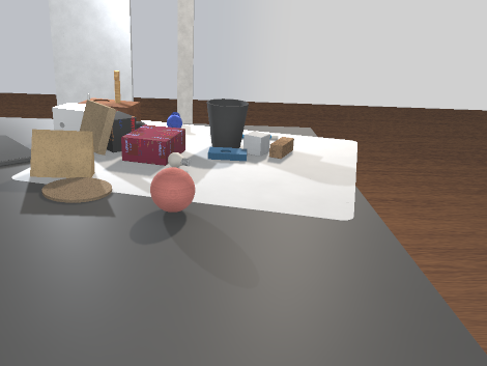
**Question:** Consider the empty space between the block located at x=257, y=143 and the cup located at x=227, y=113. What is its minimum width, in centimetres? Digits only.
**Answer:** 1.8

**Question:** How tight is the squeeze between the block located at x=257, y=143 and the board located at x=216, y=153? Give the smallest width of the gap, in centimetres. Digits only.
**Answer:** 0.6

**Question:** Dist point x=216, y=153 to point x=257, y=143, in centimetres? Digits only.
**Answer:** 7.9

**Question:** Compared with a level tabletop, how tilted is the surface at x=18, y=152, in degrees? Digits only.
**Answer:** 1

